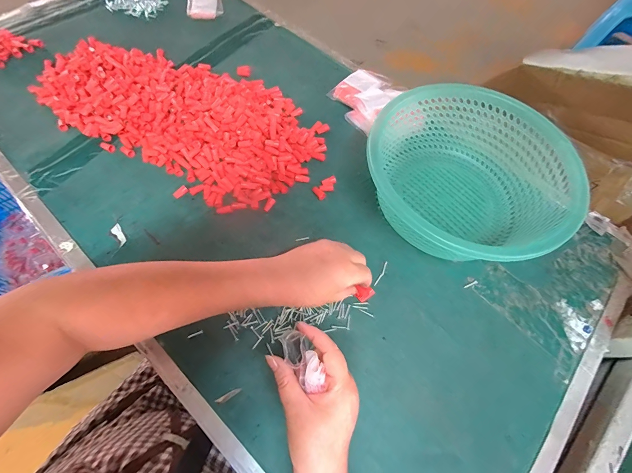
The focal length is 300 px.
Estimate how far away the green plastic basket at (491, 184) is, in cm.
43.9
